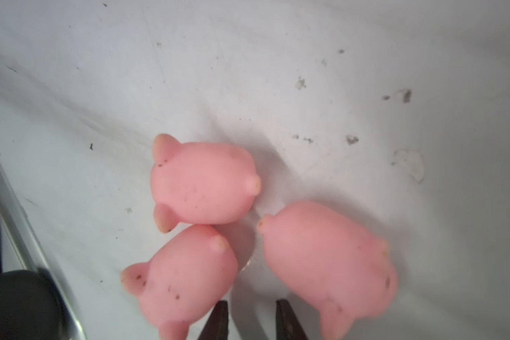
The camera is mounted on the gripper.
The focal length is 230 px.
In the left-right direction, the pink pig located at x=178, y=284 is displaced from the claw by 27 mm left.
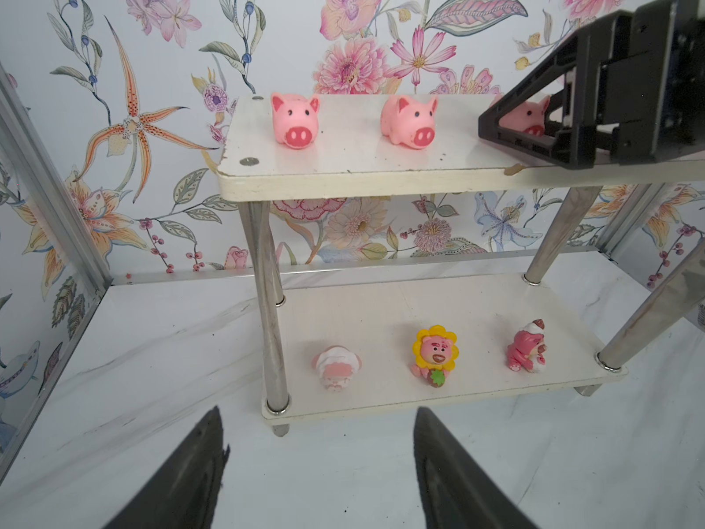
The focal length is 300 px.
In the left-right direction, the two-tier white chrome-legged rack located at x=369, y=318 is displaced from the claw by 77 mm right.
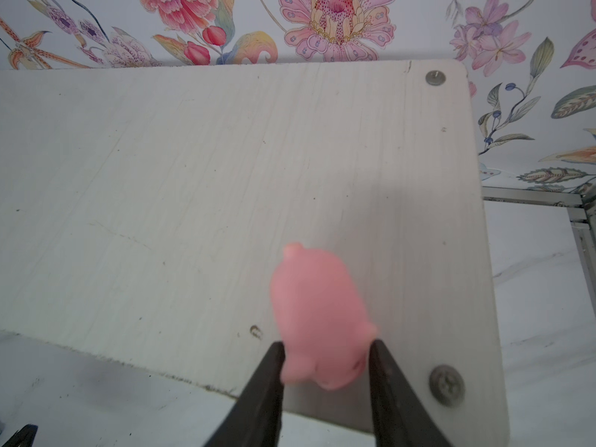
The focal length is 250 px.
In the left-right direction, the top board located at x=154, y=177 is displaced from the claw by 112 mm left.
